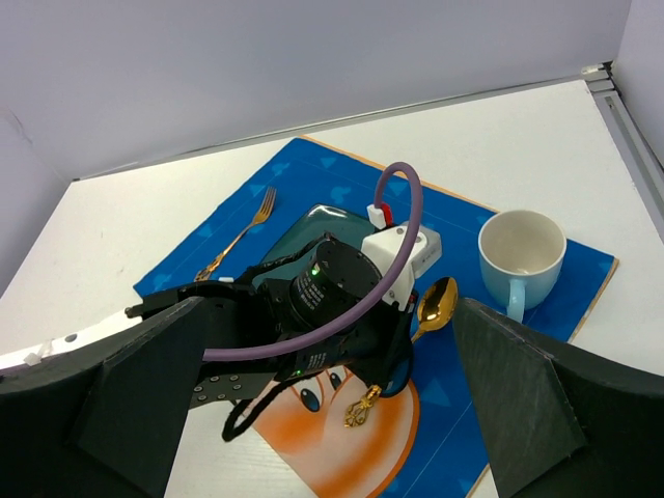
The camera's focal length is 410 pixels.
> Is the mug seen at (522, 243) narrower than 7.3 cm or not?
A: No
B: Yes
A
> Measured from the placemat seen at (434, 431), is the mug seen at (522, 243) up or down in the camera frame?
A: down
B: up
B
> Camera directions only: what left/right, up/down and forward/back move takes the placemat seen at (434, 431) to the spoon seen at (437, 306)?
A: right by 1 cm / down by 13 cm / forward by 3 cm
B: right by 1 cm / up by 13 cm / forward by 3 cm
B
